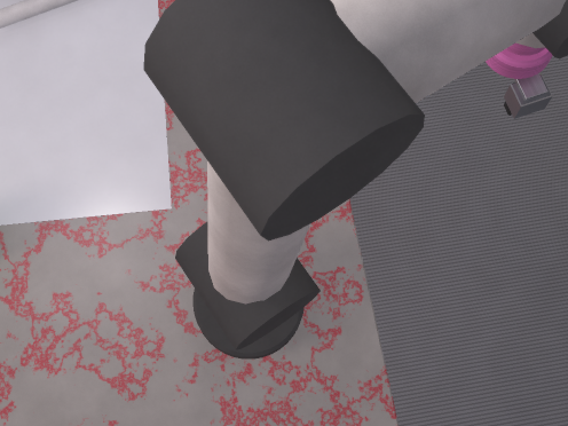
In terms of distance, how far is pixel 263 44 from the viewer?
331 mm

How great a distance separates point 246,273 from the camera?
1.881 feet

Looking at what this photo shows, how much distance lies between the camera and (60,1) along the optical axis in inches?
39.11

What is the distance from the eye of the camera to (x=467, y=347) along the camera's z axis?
173.7 cm

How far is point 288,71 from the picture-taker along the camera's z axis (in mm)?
327

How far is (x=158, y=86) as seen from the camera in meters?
0.37

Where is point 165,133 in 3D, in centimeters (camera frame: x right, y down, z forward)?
(-16.0, -10.7, 96.2)

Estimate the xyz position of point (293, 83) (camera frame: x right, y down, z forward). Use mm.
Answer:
(4, -59, 326)

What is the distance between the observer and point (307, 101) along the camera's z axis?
323 millimetres

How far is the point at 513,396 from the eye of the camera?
1.71 m

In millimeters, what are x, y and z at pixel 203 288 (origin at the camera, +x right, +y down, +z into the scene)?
(-79, 73, 701)

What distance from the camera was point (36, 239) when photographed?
2.999ft
